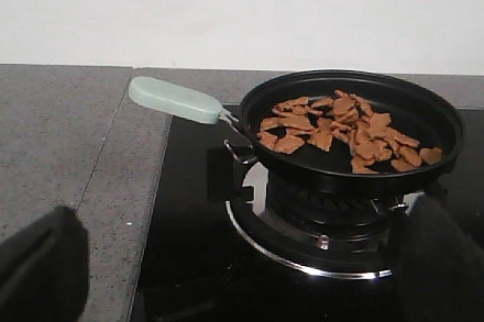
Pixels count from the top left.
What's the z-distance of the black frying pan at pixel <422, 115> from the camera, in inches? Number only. 17.5
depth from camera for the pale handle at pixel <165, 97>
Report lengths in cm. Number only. 36.3
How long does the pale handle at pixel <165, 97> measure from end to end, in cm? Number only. 6.5
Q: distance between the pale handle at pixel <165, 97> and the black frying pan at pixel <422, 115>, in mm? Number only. 214
